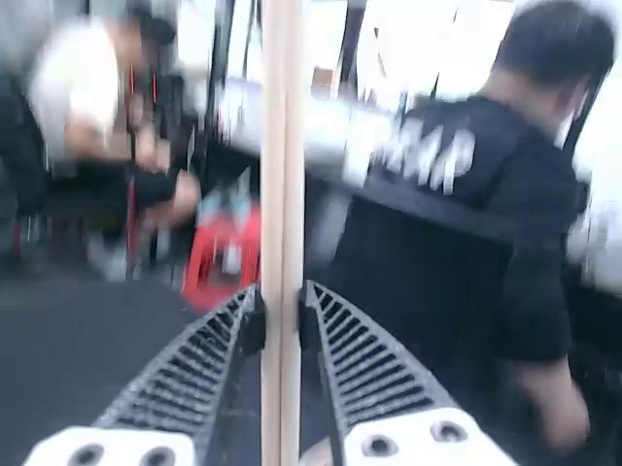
[request] Estimate the camera's range to the spot at pixel x=598, y=305.
[reply] 97.3 cm
[request] What is the depth value of the spot at pixel x=119, y=224?
[reply] 141.2 cm
[request] Depth check: which is nearer the camera, the spot at pixel x=224, y=219 or the spot at pixel x=173, y=446?
[reply] The spot at pixel x=173, y=446
